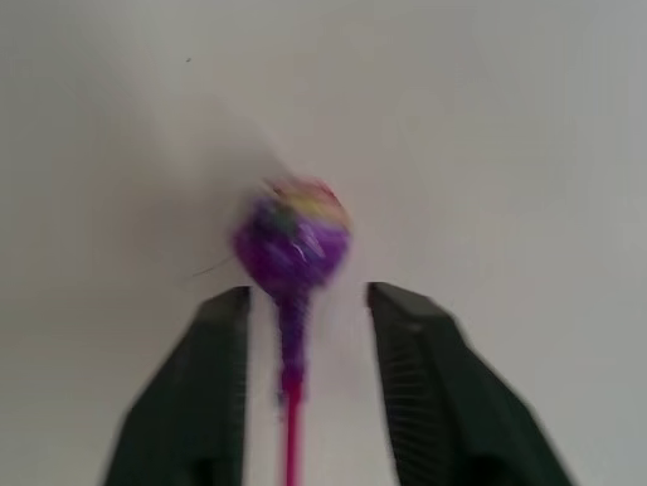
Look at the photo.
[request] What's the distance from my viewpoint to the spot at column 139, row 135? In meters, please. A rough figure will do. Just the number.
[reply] 0.11
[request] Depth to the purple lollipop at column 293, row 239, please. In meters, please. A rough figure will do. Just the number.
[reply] 0.09
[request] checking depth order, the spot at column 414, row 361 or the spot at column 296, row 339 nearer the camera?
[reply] spot at column 414, row 361
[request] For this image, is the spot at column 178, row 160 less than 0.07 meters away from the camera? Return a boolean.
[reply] false
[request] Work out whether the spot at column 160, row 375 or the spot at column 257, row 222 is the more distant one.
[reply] spot at column 257, row 222
